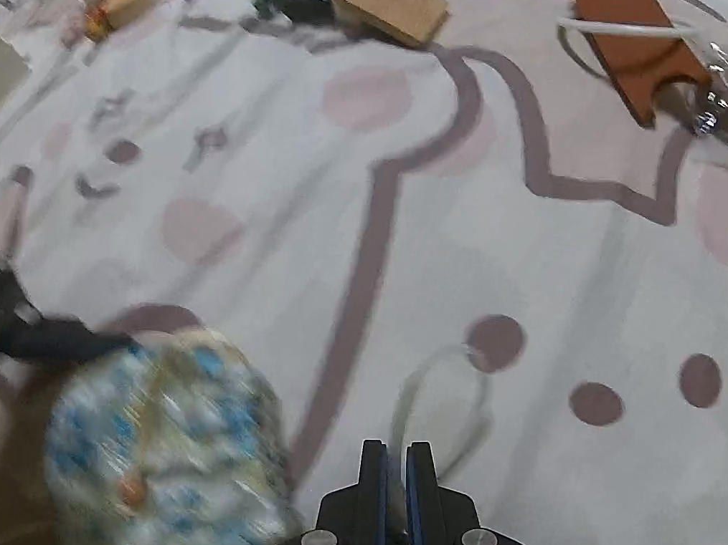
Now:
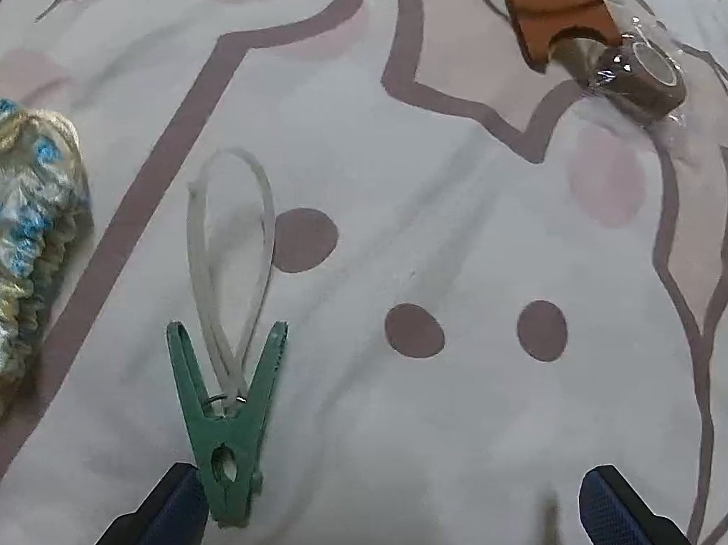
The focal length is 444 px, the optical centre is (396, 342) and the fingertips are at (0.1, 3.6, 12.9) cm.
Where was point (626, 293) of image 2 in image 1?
out of view
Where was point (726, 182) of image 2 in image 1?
out of view
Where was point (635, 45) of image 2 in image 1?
[722, 74]
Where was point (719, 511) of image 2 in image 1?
out of view
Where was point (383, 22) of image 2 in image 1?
[506, 117]
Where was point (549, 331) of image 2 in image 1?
[705, 381]
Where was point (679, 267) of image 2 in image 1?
out of view
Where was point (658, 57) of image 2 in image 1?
out of view
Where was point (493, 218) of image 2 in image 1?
[644, 289]
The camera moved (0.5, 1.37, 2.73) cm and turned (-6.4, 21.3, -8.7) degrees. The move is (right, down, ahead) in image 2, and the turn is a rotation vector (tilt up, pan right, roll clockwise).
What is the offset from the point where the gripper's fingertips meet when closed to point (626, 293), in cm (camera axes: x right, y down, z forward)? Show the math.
Match in image 1: out of view, so can't triangulate
Estimated depth ≈ 15.5 cm
Right of the camera ≈ 8.9 cm
Down from the camera ≈ -1.9 cm
Offset = (right, down, depth) - fingertips = (8.9, -1.9, 15.5) - (0.1, 3.6, 12.9) = (8.8, -5.5, 2.6) cm
Between the fingers? no
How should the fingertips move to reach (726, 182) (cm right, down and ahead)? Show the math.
Match in image 1: out of view, so can't triangulate
Estimated depth ≈ 19.7 cm
Right of the camera ≈ 19.6 cm
Down from the camera ≈ -9.6 cm
Offset = (right, down, depth) - fingertips = (19.6, -9.6, 19.7) - (0.1, 3.6, 12.9) = (19.5, -13.2, 6.8) cm
Between the fingers? no
